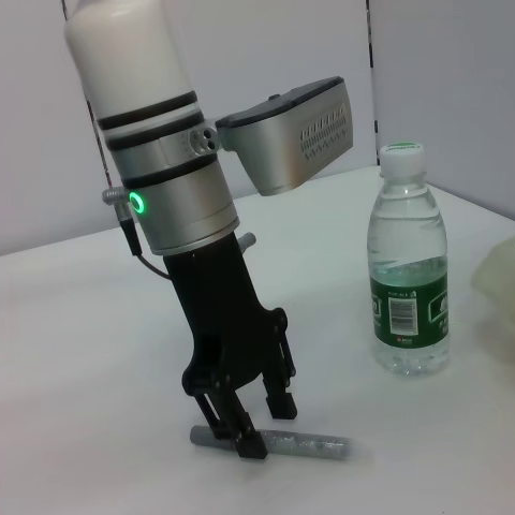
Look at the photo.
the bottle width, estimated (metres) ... 0.058
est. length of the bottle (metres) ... 0.180
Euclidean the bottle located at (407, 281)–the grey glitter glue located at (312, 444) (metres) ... 0.133
